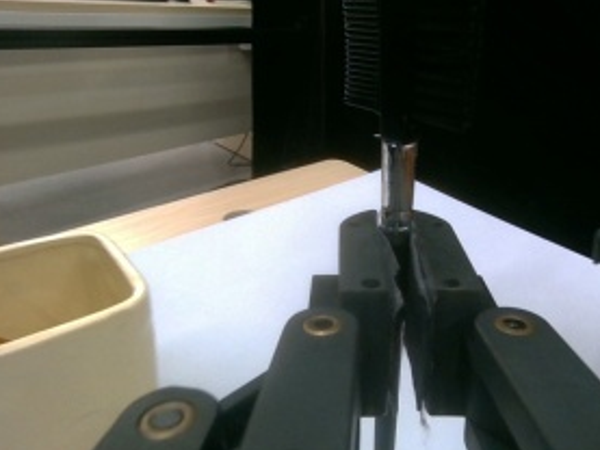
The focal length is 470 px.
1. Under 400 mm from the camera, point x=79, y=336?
Yes
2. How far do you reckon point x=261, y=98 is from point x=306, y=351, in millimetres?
1440 mm
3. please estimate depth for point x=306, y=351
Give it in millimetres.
65 mm
